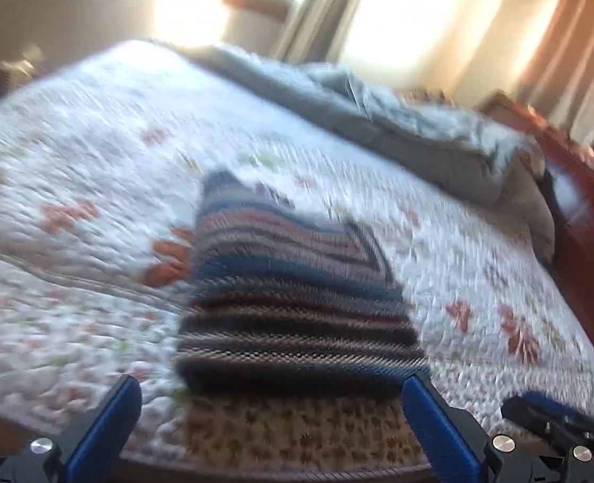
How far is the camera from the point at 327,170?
32.06 inches

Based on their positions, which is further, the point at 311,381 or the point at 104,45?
the point at 104,45

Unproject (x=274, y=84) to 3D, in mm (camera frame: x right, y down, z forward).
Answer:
(-76, -624, 1177)

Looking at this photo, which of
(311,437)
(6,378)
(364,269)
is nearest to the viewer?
(6,378)

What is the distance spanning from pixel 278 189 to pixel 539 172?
4.161ft

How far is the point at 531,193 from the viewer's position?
41.10 inches

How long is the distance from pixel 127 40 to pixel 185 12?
1.352 feet

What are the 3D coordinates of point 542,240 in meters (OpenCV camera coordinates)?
(0.986, -0.041, 1.034)

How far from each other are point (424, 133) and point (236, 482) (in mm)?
1152

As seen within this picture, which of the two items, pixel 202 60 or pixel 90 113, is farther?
pixel 202 60

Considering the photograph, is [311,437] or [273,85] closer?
[311,437]

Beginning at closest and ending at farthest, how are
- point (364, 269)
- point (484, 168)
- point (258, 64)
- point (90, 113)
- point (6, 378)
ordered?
point (6, 378) → point (364, 269) → point (90, 113) → point (484, 168) → point (258, 64)

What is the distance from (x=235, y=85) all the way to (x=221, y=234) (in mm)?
1107

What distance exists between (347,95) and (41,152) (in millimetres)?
1167

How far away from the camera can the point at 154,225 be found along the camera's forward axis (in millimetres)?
387

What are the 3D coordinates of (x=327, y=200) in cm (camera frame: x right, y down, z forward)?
(6.2, -8.4, 66.2)

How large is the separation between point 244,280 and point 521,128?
6.073 ft

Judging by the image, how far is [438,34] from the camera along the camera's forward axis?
182.7 centimetres

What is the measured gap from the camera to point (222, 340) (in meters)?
0.236

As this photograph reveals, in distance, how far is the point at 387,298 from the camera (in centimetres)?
34.5

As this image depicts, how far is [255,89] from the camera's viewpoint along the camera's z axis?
120.3 cm

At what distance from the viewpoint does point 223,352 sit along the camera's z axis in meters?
0.230

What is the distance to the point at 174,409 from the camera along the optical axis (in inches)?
8.75
